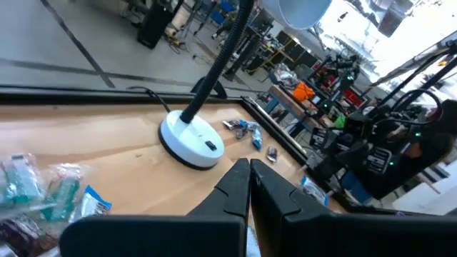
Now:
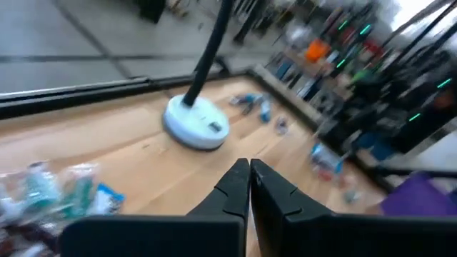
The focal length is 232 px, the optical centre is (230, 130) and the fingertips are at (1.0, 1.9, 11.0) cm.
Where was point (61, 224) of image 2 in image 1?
[38, 226]
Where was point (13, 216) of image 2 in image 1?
out of view
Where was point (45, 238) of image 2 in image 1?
[17, 240]
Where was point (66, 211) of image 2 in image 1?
[45, 212]
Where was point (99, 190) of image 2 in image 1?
[86, 193]
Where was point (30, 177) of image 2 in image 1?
[10, 169]
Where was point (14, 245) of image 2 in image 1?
out of view
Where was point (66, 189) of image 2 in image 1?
[50, 187]
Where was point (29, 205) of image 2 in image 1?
[4, 199]
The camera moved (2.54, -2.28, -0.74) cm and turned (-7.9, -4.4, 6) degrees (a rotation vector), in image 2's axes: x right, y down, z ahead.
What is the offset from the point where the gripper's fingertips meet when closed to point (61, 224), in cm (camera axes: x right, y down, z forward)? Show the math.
Same point in image 1: (38, 226)
Lens distortion: small
Without the rotation = (38, 226) rotated by (7.9, 4.4, -6) degrees = (83, 203)
Shift in x = 83 - 61 = 22 px
Pixels from centre = 83 - 230 = -147 px
Depth = (focal length * move right - pixels from centre * move ahead) / shift = (232 * 2.54 - (-147) * (-0.74)) / 22 = (589.28 - 108.78) / 22 = 480.5 / 22 = 21.8 cm
Right of the camera ~ -16.1 cm
Down from the camera ~ 8.9 cm
Offset = (right, down, depth) - fingertips = (-16.1, 8.9, 21.8) - (1.0, 1.9, 11.0) = (-17.1, 7.0, 10.8) cm
Would the fingertips close on that exact spot? no
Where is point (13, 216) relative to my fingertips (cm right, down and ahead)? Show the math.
Same point in image 1: out of view, so can't triangulate
Depth ~ 20.5 cm
Right of the camera ~ -19.3 cm
Down from the camera ~ 7.7 cm
Offset = (right, down, depth) - fingertips = (-19.3, 7.7, 20.5) - (1.0, 1.9, 11.0) = (-20.3, 5.8, 9.5) cm
Would the fingertips close on that exact spot? no
